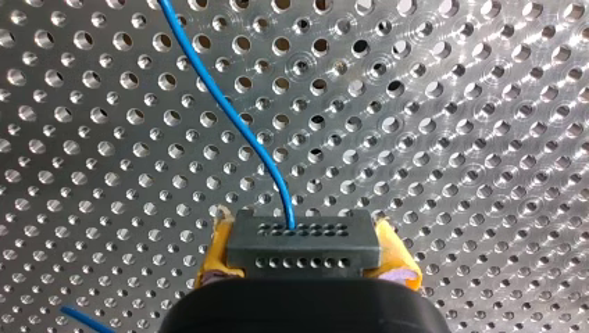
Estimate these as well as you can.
> Please compute the straight-line distance between point (379,279) and point (566,147). Give it in centimeters. Just the number.
20.4
> Which is farther from the spot the photo was taken from, point (152,85) or point (136,289)?
point (136,289)
> How far away does point (410,129) sit from the point where this was shot, in centimeters? Just the number.
23.1
> whether point (379,279) is farther from the viewer than point (153,142)
(Y/N)
N
> Range to point (566,147), in centimeters? Just the number.
23.4
> how far away is point (356,78) from the camera in this shot
Give it in centimeters. Just the number.
21.8
